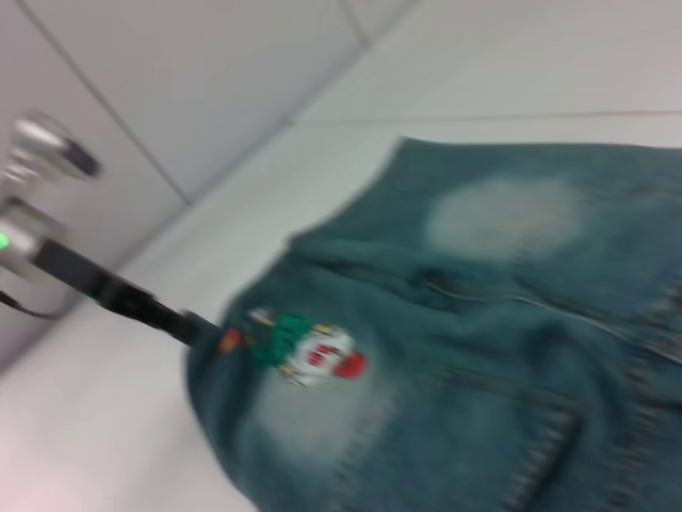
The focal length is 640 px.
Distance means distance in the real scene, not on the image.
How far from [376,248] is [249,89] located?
0.511 meters

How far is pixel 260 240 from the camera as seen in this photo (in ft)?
2.429

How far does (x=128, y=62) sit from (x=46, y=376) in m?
0.423

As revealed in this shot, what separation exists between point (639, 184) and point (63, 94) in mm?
711

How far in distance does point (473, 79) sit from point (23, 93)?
558 millimetres

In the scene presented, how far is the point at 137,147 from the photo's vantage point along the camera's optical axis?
2.999 feet

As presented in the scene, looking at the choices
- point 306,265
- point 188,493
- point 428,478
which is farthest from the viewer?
point 306,265

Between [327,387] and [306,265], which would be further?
[306,265]

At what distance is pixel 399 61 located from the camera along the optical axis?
0.938 metres

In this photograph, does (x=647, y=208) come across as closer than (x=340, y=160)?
Yes

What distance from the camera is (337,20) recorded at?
103.7 centimetres

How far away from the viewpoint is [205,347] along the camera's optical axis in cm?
60.7

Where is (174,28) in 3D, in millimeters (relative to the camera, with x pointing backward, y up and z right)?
(-903, 318, -241)

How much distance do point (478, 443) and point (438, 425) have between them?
0.107 feet

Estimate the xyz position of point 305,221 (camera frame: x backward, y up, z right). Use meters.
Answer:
(-0.713, 0.040, -0.047)

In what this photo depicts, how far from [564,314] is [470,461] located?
98mm

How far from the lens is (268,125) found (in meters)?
1.014

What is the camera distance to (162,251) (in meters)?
0.892

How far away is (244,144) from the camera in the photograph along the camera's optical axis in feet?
3.283

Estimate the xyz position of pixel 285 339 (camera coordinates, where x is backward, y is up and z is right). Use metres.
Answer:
(-0.559, -0.071, -0.055)

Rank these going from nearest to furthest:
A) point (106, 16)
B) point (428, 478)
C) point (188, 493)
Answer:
point (428, 478) → point (188, 493) → point (106, 16)

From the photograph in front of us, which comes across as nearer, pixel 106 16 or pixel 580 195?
pixel 580 195

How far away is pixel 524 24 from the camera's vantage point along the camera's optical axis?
78.4 cm
